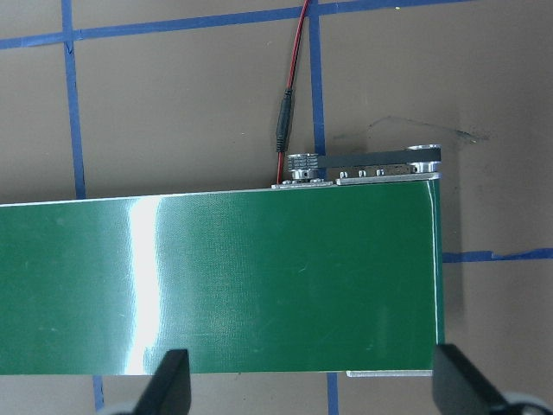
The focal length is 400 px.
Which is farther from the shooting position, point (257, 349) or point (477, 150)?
point (477, 150)

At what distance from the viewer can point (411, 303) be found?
321 millimetres

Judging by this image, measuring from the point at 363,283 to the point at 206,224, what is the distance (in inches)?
5.38

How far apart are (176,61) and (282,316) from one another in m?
0.26

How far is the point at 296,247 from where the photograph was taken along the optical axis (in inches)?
12.83

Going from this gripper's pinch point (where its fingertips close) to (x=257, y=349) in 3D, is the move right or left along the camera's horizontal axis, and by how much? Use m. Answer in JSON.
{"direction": "left", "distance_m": 0.031}

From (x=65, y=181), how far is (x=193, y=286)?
187 millimetres

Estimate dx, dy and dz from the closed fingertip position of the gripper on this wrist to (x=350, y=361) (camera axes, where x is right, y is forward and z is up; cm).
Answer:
(4.5, 16.6, -6.8)

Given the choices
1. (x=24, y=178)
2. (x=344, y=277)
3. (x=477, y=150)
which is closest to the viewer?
(x=344, y=277)

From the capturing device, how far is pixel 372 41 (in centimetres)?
37.1

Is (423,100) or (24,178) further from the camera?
(24,178)

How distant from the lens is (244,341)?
0.33 meters

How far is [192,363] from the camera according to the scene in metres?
0.34

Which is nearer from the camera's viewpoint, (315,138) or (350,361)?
(350,361)

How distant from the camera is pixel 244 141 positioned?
1.272 ft

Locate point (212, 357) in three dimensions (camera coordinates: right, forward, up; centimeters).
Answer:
(-5.8, 33.6, -12.8)

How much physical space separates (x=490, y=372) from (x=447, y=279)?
0.10 meters

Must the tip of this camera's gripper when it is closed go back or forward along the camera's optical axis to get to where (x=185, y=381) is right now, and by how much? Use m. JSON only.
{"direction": "back", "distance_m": 0.021}

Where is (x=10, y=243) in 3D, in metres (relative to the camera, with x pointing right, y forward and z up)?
(-0.234, 0.343, -0.033)

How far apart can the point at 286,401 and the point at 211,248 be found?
18.9 centimetres

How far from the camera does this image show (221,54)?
38.4 cm

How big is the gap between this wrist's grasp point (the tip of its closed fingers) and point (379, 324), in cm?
18.1

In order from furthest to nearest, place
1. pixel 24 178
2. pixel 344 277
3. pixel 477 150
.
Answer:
pixel 24 178
pixel 477 150
pixel 344 277

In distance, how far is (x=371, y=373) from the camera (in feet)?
1.07

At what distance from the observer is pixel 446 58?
0.37 m

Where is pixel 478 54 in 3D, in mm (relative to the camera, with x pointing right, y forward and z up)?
(180, 364, 138)

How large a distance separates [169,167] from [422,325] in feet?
0.89
